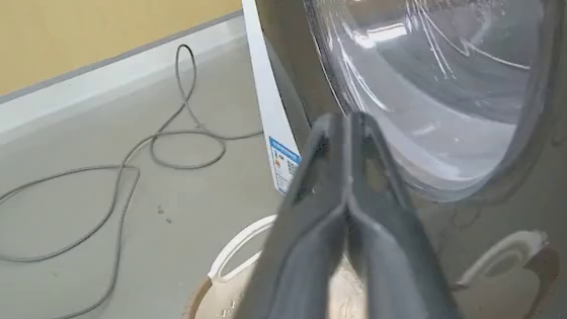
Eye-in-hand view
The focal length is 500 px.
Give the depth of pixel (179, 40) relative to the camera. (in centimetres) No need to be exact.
121 centimetres.
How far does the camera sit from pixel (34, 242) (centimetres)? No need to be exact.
81 centimetres.
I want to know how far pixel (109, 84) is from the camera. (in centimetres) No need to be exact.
115 centimetres.
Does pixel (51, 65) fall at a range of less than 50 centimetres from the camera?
No.
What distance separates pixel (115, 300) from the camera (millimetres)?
716 millimetres.
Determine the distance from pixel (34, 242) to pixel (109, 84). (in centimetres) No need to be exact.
44 centimetres.
